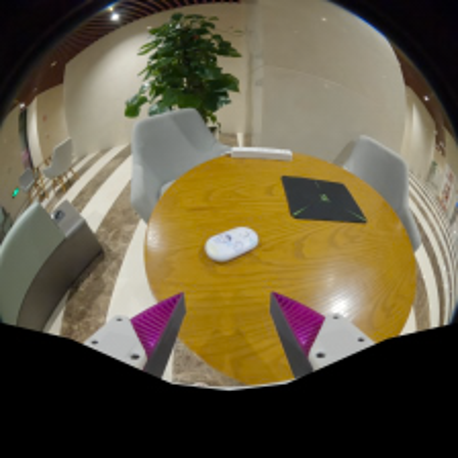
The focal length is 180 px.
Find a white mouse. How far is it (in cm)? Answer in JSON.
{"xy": [223, 246], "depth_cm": 32.2}
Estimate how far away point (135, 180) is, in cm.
79.3
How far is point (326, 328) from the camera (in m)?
0.08
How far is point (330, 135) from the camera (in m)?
0.97
